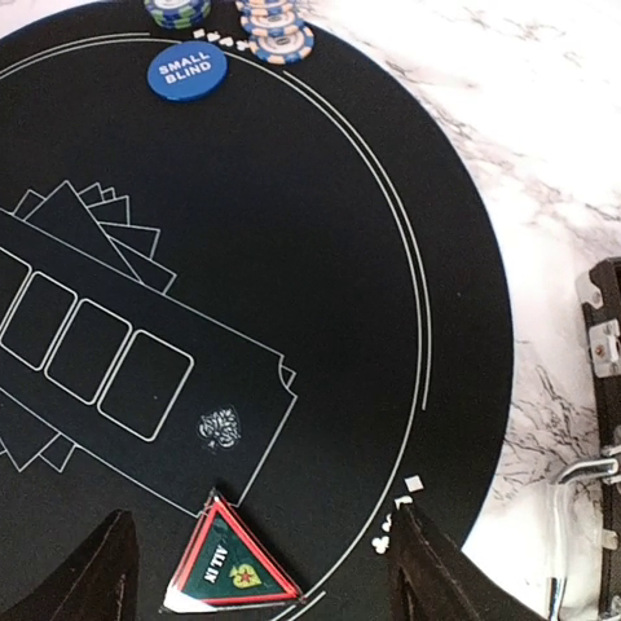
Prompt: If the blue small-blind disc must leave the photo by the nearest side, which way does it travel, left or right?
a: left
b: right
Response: a

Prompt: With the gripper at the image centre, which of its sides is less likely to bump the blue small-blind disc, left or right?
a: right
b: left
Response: a

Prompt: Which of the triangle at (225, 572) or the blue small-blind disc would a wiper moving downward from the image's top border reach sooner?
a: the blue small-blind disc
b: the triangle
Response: a

